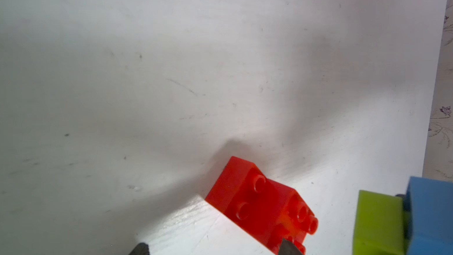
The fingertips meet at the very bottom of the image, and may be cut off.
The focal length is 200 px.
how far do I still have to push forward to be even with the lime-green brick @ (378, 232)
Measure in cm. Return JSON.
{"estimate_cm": 1.1}
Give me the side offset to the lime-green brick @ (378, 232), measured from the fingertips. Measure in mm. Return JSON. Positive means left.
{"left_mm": -88}
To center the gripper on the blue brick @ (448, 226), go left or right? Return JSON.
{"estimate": "right"}
